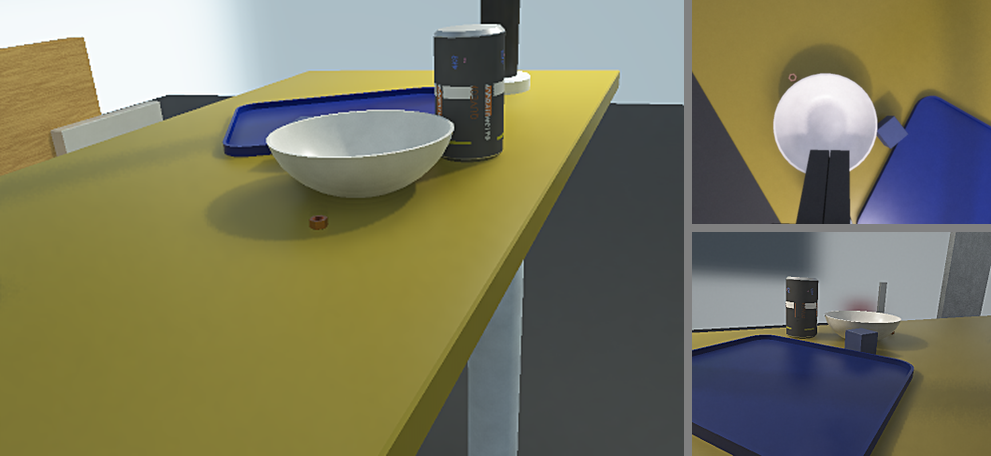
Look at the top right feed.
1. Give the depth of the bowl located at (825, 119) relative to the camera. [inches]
roughly 14.8 in
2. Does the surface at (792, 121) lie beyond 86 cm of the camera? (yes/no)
no
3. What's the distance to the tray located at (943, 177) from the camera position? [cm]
roughly 39.6 cm
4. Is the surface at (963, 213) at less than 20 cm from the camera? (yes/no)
no
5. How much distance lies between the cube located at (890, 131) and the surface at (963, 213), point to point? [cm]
roughly 22.4 cm
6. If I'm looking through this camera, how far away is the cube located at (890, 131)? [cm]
roughly 34.9 cm
